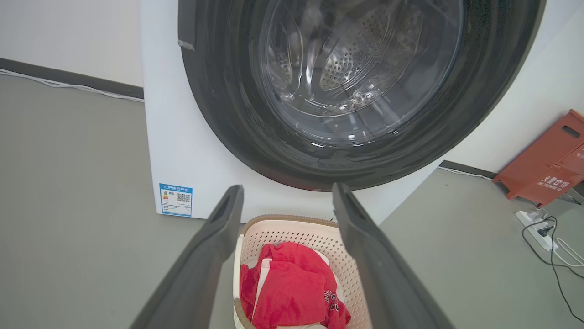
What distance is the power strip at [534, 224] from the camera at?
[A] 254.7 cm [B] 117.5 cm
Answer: [B] 117.5 cm
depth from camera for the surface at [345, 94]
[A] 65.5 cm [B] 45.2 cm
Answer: [B] 45.2 cm
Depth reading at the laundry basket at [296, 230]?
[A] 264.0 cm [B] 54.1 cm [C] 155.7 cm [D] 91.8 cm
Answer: [B] 54.1 cm
